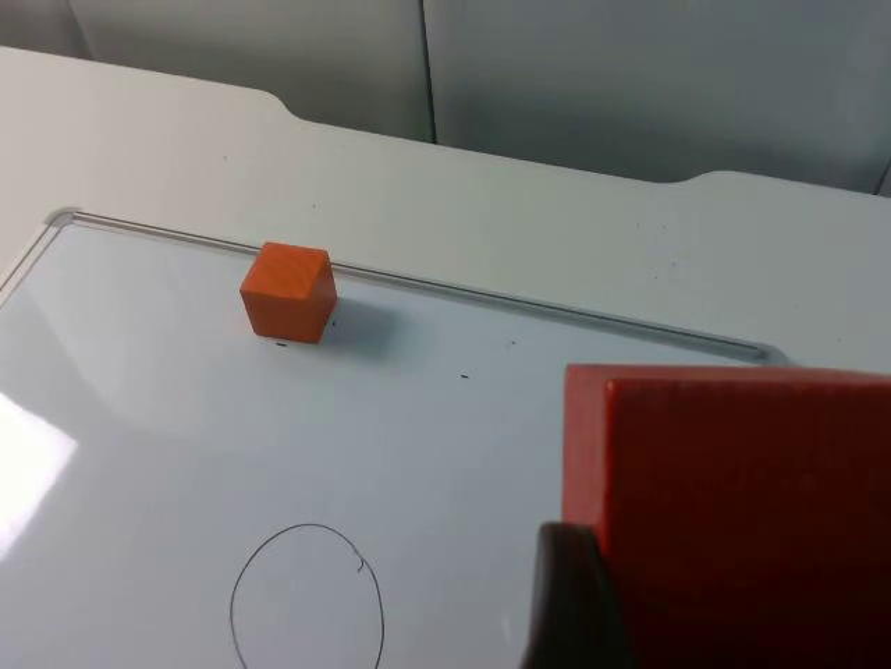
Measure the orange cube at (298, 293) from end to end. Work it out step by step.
Actual span ≈ 7.3 cm
Edge pixels: (240, 285), (335, 299)
Span in the image = √((335 - 240)² + (299 - 285)²) = 96 px
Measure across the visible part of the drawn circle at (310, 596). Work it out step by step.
Actual span ≈ 9.0 cm
Edge pixels: (231, 596), (380, 596)
Span in the image = 380 - 231 = 149 px
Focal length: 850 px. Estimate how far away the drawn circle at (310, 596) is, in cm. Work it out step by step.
Depth = focal length × actual span / span in the image = 850 × 9.0 / 149 = 51.3 cm
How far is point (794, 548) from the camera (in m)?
0.103
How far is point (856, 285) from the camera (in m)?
0.642
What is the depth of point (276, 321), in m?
0.611
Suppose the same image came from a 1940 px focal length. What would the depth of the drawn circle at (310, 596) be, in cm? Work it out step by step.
Depth = focal length × actual span / span in the image = 1940 × 9.0 / 149 = 117.2 cm
